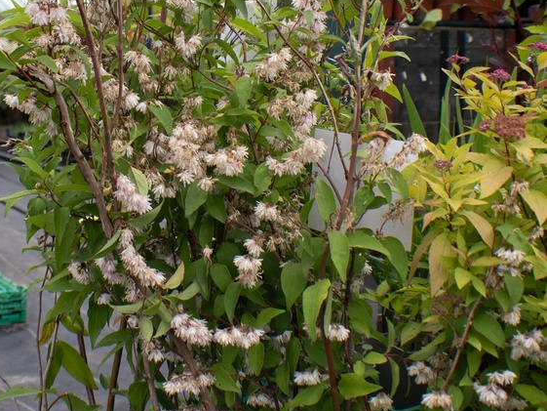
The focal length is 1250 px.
Input: How far back from the lens is the green leaf near (x=313, y=305)?
Output: ~1.25 metres.
Input: Give the depth of point (x=462, y=261) relative to the camera.
Output: ~1.29 metres.
Input: Point (x=168, y=209): less than 0.7 metres from camera? Yes or no?
Output: No.
